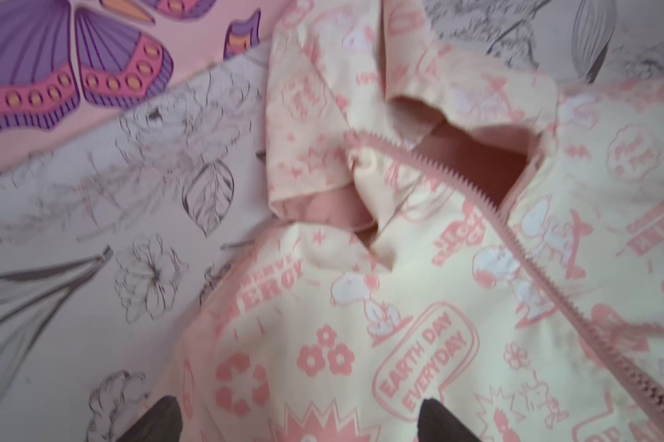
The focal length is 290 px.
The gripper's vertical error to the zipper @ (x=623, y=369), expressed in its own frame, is 45 mm down.
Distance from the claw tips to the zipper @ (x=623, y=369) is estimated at 202 mm.
